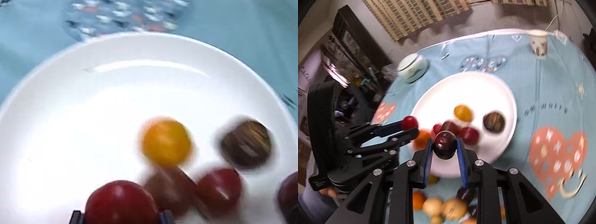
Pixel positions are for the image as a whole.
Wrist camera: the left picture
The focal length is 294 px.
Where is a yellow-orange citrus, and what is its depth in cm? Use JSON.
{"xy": [166, 141], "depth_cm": 21.1}
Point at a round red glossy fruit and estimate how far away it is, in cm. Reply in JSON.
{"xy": [122, 216], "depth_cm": 11.0}
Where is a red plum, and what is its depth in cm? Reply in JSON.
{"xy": [219, 190], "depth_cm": 18.9}
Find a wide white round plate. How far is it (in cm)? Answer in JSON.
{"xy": [72, 106], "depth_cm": 26.5}
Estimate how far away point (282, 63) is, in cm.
29.9
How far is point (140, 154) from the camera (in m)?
0.242
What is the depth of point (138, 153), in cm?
24.3
